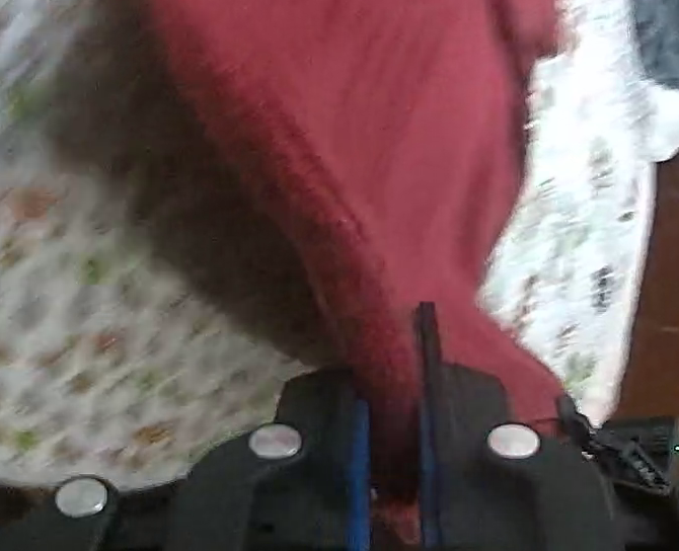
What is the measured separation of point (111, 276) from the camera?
201 millimetres

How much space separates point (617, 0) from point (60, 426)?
995 millimetres

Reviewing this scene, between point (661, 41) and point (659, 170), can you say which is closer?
point (661, 41)

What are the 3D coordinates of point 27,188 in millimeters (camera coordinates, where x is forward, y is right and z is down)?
(161, -89, -22)

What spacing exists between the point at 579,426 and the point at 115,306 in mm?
446

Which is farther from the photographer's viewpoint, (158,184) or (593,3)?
(593,3)

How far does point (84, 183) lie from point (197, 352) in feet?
0.314

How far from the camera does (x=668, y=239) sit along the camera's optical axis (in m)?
1.359

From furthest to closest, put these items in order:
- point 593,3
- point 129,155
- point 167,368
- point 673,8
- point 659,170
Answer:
1. point 659,170
2. point 673,8
3. point 593,3
4. point 167,368
5. point 129,155

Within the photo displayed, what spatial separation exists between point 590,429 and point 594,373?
0.622 metres

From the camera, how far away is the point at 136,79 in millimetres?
184

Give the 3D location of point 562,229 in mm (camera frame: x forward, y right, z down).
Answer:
(842, 316, -60)

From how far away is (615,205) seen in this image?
106.1 centimetres

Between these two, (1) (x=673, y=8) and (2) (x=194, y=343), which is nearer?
(2) (x=194, y=343)

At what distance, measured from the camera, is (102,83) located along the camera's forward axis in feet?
0.570

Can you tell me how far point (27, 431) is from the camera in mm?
186

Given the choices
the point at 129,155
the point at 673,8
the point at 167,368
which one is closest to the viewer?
the point at 129,155

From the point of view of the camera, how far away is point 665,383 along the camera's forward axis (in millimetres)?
1321

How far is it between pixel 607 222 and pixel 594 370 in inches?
11.14

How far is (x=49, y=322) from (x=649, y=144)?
4.270 ft

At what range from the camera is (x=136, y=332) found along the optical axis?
0.716 ft

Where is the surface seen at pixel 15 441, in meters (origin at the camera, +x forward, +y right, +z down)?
(0.182, -0.107, 0.058)

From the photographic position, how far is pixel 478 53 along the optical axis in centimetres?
41.6
